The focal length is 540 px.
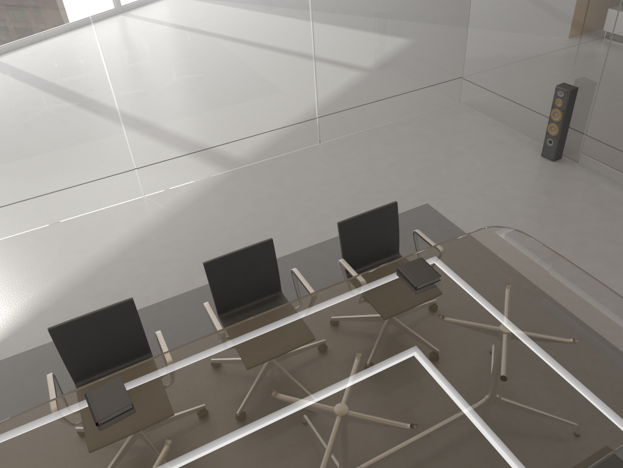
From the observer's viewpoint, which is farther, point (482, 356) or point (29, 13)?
point (29, 13)

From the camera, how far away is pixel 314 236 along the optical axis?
4430 millimetres

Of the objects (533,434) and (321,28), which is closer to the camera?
(533,434)

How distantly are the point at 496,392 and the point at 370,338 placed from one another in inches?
23.6

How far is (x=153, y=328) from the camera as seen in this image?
3.71 meters

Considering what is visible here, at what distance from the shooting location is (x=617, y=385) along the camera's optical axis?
2268 millimetres

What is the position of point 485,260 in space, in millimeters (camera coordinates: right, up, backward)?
(951, -145, -2954)

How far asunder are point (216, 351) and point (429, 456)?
1073 millimetres

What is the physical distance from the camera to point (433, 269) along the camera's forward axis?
2.88 metres

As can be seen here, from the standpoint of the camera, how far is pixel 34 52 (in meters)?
4.07

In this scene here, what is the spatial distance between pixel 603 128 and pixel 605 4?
3.31ft

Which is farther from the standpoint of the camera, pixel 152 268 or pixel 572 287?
pixel 152 268

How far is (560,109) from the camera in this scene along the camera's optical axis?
485 centimetres

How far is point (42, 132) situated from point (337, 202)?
8.25ft

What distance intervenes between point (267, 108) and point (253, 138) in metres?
0.33

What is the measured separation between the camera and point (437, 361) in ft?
7.97

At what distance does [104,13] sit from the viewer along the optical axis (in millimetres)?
4155

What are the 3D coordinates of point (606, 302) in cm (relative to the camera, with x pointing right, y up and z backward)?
(145, -34, -265)

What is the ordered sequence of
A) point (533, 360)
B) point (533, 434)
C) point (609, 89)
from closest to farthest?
point (533, 434), point (533, 360), point (609, 89)

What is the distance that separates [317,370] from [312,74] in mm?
3557

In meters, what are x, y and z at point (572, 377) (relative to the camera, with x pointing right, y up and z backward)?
(1.12, -0.61, -2.31)

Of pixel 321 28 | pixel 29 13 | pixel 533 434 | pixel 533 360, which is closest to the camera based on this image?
pixel 533 434

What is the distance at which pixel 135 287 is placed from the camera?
4.07m
